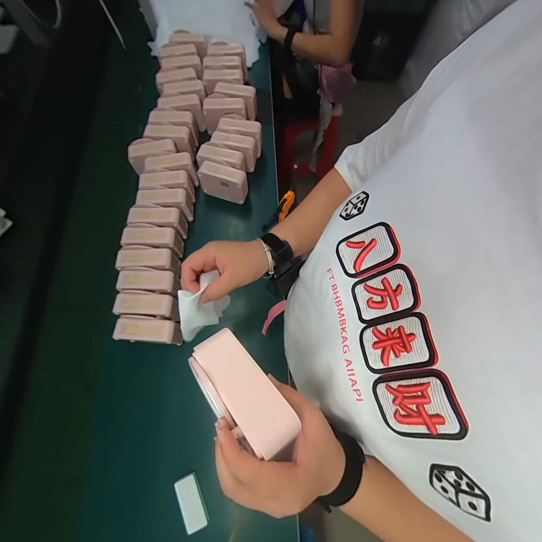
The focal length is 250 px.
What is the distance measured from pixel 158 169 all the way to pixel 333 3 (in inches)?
26.90

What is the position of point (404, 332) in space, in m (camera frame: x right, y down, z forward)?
(0.100, 0.046, 0.186)

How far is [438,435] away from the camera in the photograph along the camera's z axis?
0.161 metres

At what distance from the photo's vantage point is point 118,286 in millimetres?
557

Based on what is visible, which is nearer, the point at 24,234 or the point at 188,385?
the point at 188,385

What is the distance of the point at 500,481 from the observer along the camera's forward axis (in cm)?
13.9

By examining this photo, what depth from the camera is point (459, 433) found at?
152 millimetres

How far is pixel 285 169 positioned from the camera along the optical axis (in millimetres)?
1444

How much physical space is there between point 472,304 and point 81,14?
1094mm

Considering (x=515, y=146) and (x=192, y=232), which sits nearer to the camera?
(x=515, y=146)

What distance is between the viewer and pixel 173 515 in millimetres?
522

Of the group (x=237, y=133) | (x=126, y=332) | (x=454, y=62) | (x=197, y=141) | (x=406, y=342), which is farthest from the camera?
(x=197, y=141)

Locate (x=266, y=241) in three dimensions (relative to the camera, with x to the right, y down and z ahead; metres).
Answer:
(-0.007, -0.043, 0.370)

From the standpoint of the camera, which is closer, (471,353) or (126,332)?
(471,353)

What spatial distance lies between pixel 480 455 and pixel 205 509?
57.8 cm

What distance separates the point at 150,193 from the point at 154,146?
14.6 cm

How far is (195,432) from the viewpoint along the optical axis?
61.9 centimetres

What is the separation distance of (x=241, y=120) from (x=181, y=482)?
889mm

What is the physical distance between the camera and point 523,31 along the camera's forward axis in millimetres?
168

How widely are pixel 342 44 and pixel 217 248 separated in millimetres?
936

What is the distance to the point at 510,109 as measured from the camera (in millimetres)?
165

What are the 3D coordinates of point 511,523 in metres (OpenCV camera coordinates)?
(0.133, 0.139, 0.138)

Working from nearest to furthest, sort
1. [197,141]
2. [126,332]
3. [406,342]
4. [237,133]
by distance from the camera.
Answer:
[406,342], [126,332], [237,133], [197,141]
